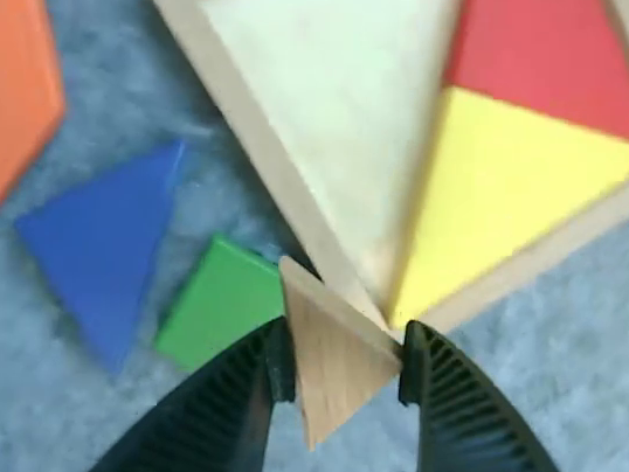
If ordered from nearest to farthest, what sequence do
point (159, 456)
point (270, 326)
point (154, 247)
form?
point (159, 456), point (270, 326), point (154, 247)

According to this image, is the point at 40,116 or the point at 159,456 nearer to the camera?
the point at 159,456

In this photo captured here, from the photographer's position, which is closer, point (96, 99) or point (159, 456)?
point (159, 456)

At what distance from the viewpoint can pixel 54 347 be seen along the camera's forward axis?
14.6 cm

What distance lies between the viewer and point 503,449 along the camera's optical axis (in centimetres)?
8.3

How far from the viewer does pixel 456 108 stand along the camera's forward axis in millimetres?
142

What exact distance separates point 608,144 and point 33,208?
160mm

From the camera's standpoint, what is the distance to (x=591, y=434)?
17.2 cm

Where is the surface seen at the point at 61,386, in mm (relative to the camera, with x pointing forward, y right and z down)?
(148, -69, 41)

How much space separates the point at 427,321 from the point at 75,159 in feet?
0.344

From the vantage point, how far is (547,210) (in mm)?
150

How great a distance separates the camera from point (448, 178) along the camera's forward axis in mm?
144

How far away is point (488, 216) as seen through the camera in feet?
0.484

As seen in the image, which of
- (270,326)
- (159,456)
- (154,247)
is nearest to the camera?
(159,456)

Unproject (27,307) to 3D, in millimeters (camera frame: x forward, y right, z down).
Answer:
(144, -76, 19)

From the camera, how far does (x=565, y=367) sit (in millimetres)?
168

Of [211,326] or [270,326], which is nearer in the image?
[270,326]

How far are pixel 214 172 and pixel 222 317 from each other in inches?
1.55

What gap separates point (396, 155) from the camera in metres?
0.150

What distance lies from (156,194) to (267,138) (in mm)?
32

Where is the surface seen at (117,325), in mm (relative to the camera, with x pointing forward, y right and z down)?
(139, -51, 23)

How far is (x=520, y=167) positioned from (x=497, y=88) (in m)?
0.023

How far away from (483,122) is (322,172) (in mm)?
47
